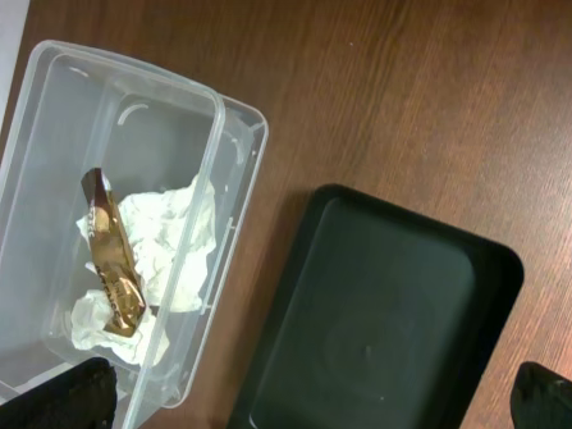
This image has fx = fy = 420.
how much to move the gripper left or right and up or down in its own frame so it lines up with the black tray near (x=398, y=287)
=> right: 7.9 centimetres, down: 13.6 centimetres
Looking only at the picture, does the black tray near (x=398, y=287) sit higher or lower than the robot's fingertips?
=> higher
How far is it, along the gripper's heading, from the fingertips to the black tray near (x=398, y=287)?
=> about 25.5 centimetres
